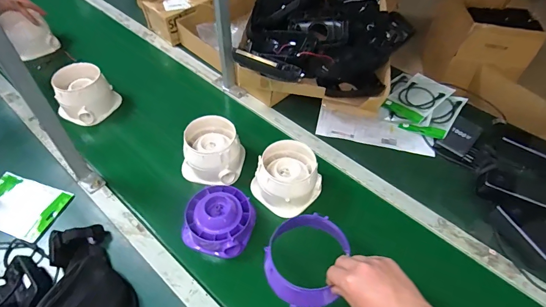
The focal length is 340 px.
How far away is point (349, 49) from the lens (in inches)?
33.97

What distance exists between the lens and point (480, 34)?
5.490ft

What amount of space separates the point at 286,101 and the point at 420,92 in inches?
14.27

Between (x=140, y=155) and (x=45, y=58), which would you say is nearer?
(x=140, y=155)

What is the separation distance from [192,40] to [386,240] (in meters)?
0.967

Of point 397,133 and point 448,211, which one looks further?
point 397,133

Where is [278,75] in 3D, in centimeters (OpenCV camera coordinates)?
(1.3, -18.0, 77.3)

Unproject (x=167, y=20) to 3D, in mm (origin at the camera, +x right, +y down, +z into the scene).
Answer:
(-312, -394, 1002)

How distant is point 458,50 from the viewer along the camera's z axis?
176.3cm

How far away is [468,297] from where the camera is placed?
3.284 ft

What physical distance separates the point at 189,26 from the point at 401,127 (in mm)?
699

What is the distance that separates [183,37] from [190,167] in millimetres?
501

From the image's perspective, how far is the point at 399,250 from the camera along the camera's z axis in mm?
1203

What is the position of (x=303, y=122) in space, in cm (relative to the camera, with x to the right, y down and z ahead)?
(8.1, -8.2, 88.6)

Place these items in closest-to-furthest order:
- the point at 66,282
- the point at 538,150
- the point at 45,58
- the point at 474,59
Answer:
the point at 66,282
the point at 538,150
the point at 45,58
the point at 474,59

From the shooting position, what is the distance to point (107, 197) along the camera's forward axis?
723 mm

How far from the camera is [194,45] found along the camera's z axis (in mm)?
1066

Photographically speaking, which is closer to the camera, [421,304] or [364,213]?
[421,304]

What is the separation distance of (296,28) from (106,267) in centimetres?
69.4

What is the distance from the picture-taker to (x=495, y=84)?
1318 mm

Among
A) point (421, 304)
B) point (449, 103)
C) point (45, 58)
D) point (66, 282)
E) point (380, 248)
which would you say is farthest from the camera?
point (380, 248)

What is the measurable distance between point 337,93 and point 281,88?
0.136 meters

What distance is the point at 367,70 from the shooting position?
846 millimetres
